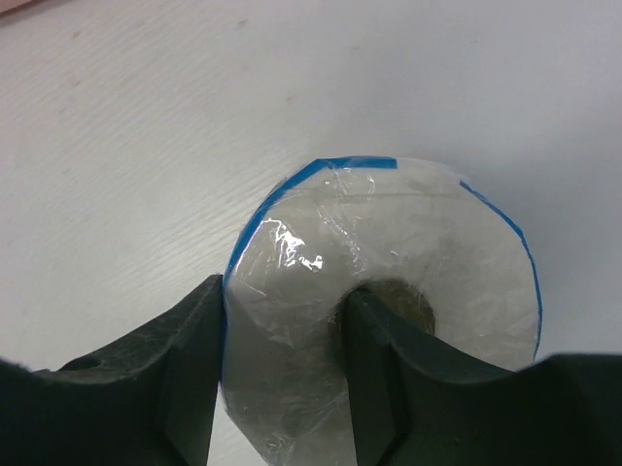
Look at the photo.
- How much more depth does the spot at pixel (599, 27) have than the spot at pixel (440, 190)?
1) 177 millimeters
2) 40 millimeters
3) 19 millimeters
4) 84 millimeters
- 4)
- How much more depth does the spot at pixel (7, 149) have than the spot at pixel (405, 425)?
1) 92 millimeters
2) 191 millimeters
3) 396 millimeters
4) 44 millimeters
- 2)
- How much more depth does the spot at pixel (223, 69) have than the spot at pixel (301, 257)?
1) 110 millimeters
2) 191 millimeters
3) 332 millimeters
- 1)
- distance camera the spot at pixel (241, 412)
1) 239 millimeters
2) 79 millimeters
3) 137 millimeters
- 3)
